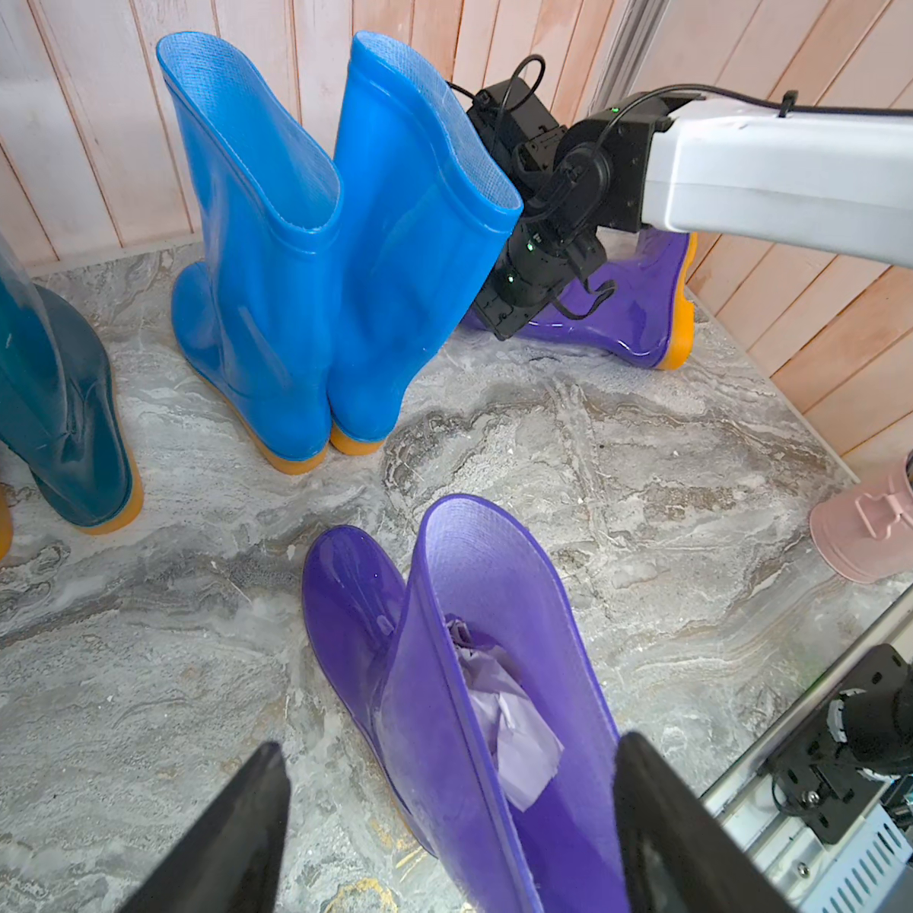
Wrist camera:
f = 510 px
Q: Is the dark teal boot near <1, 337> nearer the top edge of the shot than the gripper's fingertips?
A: yes
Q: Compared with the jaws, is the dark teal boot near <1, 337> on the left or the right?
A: left
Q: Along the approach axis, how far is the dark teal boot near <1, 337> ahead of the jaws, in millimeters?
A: 162
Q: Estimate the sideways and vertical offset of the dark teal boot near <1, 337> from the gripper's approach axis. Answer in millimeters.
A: left: 198, then up: 34
